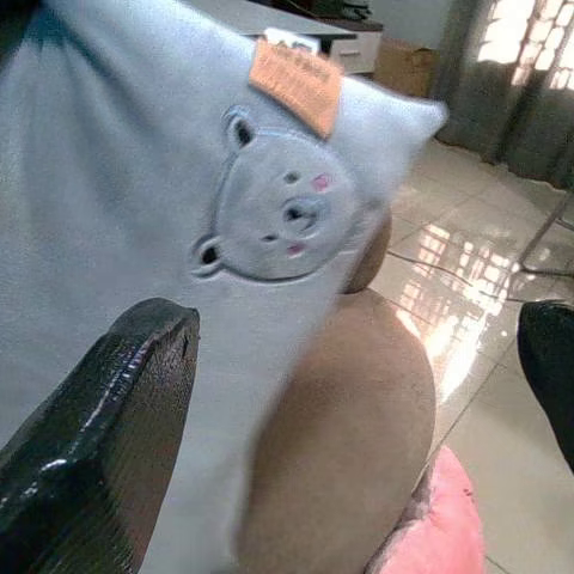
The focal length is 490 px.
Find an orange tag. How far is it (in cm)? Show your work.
Location: (303, 80)
Opposite edges: (250, 76), (338, 100)
Span in pixels = √((338 − 250)² + (100 − 76)²) = 91 px
Actual span ≈ 4.8 cm
Depth = focal length × actual span / span in pixels = 490 × 4.8 / 91 = 25.8 cm
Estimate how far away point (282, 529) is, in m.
0.48
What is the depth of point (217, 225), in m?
0.24
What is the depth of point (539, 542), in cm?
85.8
